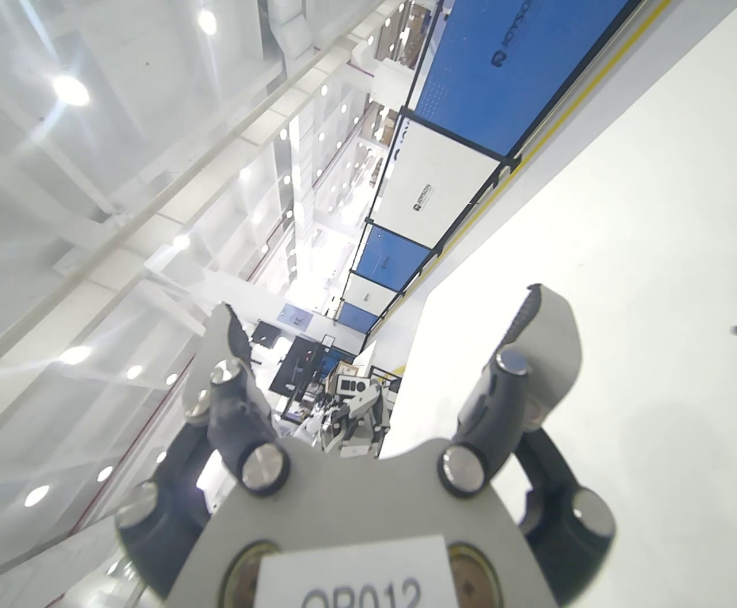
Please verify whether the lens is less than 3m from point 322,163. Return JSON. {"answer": false}
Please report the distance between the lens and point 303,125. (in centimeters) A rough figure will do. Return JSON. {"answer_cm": 457}
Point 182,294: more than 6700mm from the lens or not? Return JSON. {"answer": false}
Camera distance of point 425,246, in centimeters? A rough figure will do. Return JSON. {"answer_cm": 313}
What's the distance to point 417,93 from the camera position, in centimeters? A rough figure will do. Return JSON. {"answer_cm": 182}
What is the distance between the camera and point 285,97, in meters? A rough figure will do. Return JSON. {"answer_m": 4.10}
